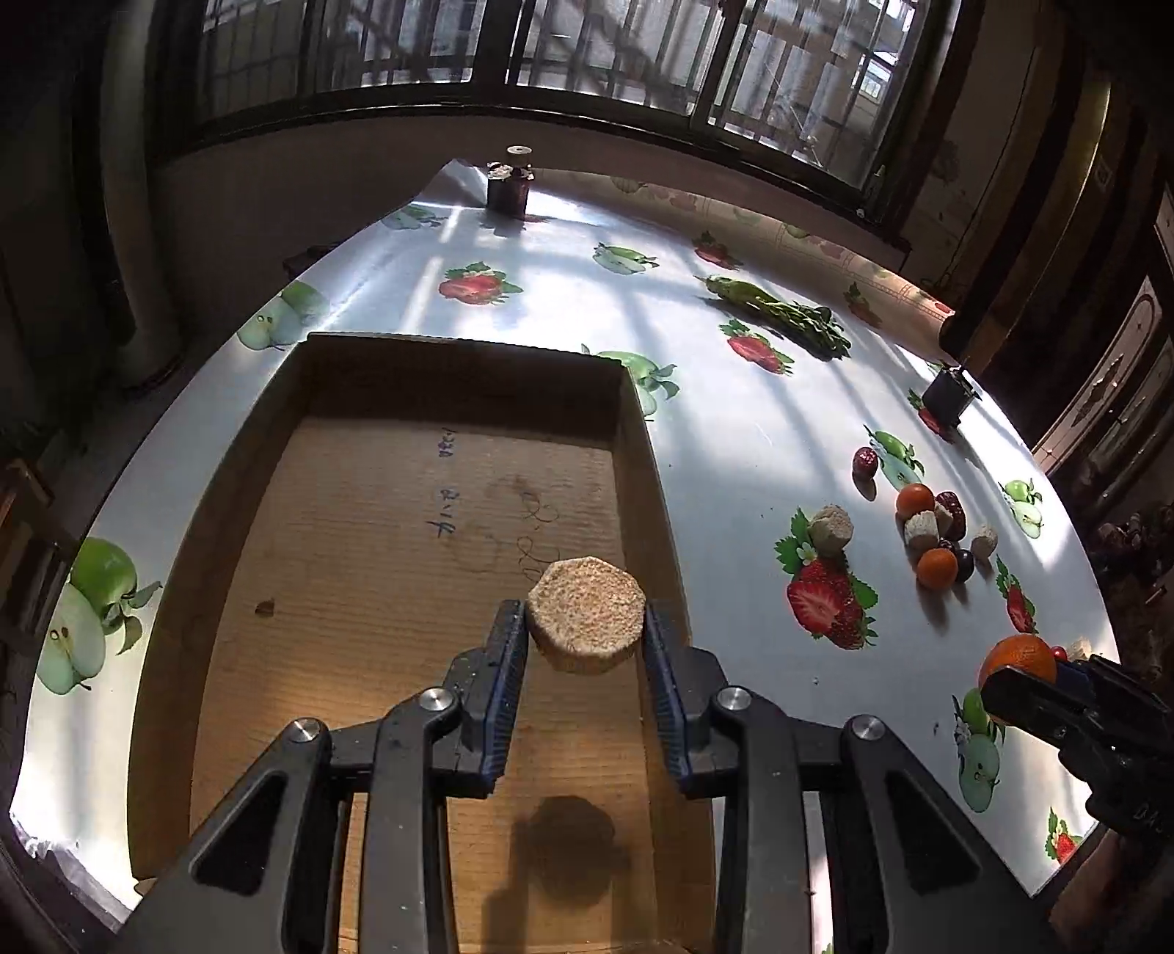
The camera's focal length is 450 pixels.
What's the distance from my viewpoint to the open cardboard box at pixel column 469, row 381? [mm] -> around 255 mm
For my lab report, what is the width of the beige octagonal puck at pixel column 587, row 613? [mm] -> around 30 mm
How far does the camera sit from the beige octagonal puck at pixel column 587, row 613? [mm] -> around 115 mm
